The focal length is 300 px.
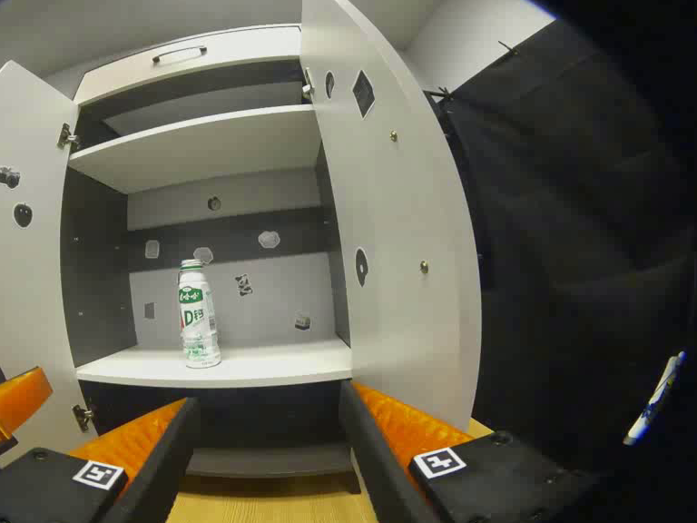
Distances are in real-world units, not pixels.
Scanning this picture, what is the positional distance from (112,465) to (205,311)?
43.4 centimetres

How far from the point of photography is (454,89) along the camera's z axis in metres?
1.010

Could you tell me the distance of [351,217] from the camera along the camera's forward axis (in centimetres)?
33.7

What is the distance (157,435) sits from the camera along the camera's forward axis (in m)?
0.082

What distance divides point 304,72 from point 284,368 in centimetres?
59.2

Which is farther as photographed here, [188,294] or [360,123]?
[188,294]

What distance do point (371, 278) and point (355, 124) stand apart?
173 mm

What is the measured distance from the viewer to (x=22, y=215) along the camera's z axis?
20.9cm

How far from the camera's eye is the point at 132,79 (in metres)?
0.343

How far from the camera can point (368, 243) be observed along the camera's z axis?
290 millimetres

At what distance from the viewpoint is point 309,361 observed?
18.08 inches

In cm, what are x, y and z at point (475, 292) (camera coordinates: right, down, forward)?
(6.9, 1.7, 14.5)

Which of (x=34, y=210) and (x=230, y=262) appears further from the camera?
(x=230, y=262)

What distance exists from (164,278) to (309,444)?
545 mm

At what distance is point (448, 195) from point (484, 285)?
963 mm

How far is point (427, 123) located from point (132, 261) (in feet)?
2.392

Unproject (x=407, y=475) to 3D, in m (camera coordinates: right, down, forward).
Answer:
(0.027, 0.077, 0.070)

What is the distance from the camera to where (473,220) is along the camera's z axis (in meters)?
1.018

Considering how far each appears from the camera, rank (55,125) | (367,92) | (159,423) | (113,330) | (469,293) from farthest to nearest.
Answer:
1. (113,330)
2. (55,125)
3. (367,92)
4. (469,293)
5. (159,423)

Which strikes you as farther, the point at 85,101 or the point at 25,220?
the point at 85,101

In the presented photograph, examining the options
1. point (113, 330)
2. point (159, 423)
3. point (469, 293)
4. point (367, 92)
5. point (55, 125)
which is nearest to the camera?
point (159, 423)

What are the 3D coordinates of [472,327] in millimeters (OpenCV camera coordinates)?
(69, 37, 143)

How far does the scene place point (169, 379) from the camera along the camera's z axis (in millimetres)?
341
